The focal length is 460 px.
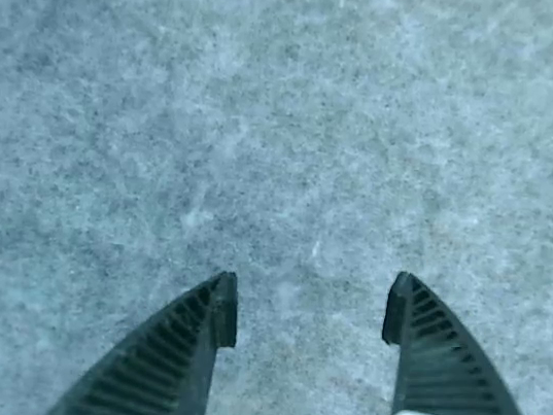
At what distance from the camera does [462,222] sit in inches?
5.36

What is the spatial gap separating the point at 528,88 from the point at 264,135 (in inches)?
3.16

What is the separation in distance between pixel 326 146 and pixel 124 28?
7.1 cm

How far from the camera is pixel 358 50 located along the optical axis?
140 mm

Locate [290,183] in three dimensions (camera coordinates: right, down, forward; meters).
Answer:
(0.004, -0.007, 0.137)

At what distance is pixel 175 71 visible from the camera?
0.458 feet

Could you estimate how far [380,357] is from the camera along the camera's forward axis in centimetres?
13.5

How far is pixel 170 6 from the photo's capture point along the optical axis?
14.1cm

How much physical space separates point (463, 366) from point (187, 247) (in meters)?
0.079

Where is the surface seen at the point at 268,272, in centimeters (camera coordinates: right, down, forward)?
(-0.2, 1.9, 13.6)

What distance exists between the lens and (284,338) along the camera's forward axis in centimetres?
13.5

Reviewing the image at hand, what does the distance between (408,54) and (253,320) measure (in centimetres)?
9.2

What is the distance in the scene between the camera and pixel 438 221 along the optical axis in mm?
136

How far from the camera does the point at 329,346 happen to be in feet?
0.444

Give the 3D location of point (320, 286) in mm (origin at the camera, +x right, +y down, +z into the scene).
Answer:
(13, 23, 136)

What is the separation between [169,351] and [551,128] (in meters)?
0.124

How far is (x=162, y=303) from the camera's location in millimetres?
136

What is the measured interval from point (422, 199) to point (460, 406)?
0.215 feet
